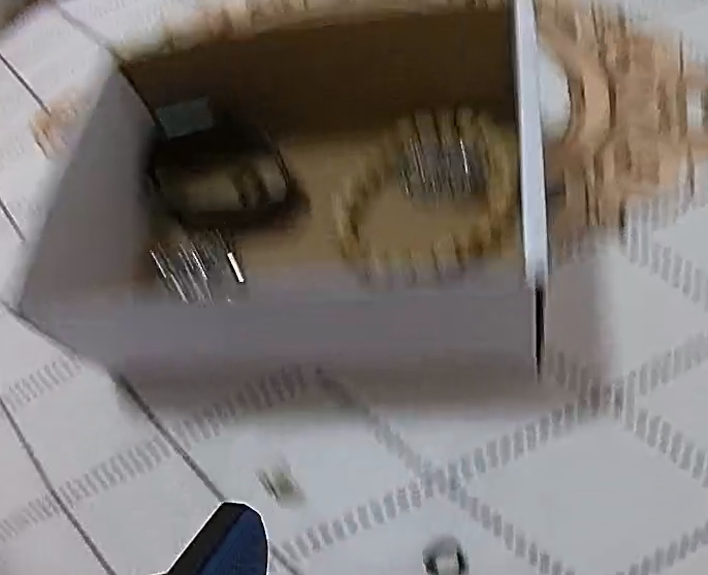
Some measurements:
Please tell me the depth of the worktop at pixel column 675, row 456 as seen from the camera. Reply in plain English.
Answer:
The camera sees the worktop at pixel column 675, row 456 at a depth of 18.9 cm.
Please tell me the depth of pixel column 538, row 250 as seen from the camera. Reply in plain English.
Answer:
The camera sees pixel column 538, row 250 at a depth of 15.9 cm.
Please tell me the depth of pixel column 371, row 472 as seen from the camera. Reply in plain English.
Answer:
The camera sees pixel column 371, row 472 at a depth of 21.7 cm.
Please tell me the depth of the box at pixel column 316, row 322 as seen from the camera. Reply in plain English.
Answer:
The camera sees the box at pixel column 316, row 322 at a depth of 19.0 cm.
